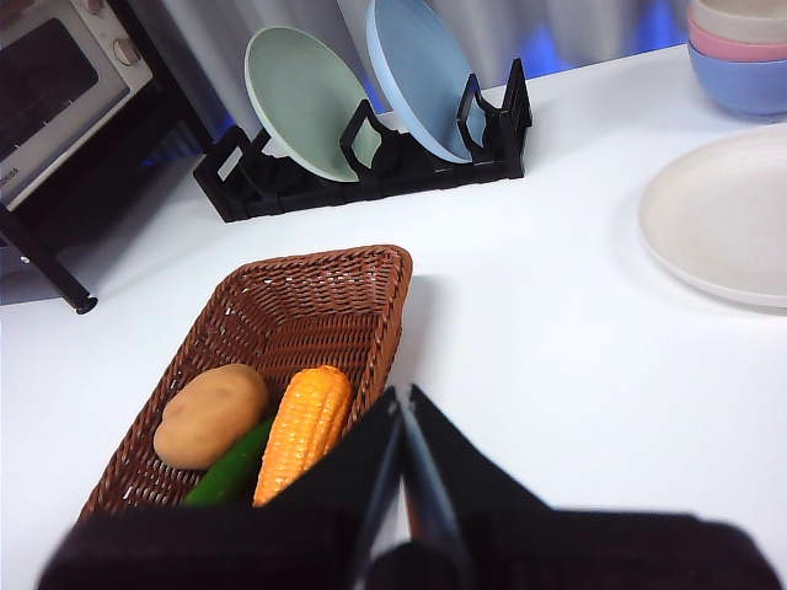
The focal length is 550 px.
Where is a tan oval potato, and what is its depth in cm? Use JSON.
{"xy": [225, 400], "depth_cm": 40.6}
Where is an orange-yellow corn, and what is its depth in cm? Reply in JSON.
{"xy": [317, 396], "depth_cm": 37.2}
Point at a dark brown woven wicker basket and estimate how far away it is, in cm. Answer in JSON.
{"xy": [283, 316], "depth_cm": 53.6}
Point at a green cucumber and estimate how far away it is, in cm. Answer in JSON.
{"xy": [228, 482], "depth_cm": 37.2}
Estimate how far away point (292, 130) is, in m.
0.634
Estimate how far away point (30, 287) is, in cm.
80.8
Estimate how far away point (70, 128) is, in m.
0.746
